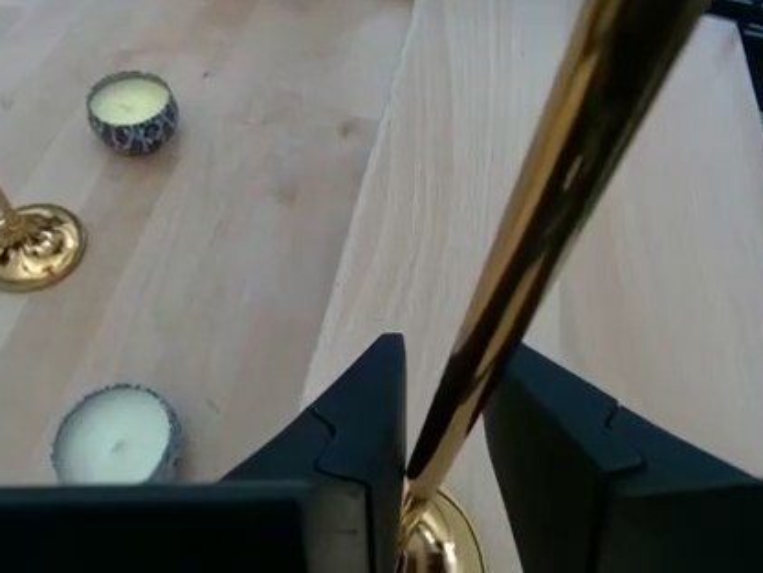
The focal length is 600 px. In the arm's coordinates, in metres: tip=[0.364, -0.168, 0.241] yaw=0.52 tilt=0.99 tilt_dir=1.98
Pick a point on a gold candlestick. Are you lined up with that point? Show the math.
Gold candlestick: at (562, 188)
Going straight down, the gripper lands at: (325, 562)
Offset right in the picture ≈ -0.003 m
Offset up in the picture ≈ -0.012 m (measured parallel to the ground, though from here the point appears above the landing spot)
Picture right, in the arm's axes = (cos(yaw), sin(yaw)) = (cos(0.52), sin(0.52)) = (0.868, 0.497)
Picture up, in the arm's axes = (-sin(yaw), cos(yaw)) = (-0.497, 0.868)
Move = offset right × picture right + offset up × picture up = -0.003 × (0.868, 0.497) + (-0.012) × (-0.497, 0.868) = (0.003, -0.012) m
New position = tip + move = (0.364, -0.168) + (0.003, -0.012) = (0.367, -0.180) m
Length of the move = √(0.003² + (-0.012)²) = 0.012 m
Lined up (within 0.02 m)? 0.012 < 0.02, so yes
